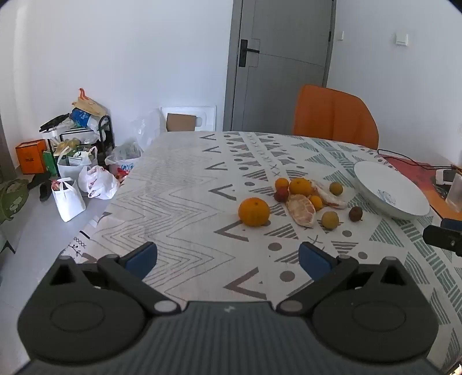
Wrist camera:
Q1. To look directly at the dark brown fruit located at <355, 215>, should a person sharing the camera's viewpoint turn left or right?
A1. right

Q2. Which way could the dark brown fruit located at <355, 215> slide in the image and risk hitting the large orange located at <254, 210>, right or left?
A2. left

Q3. Starting at the yellow-green fruit located at <329, 220> in the picture, which horizontal direction leads away from the large orange located at <254, 210>, right or left?
A3. right

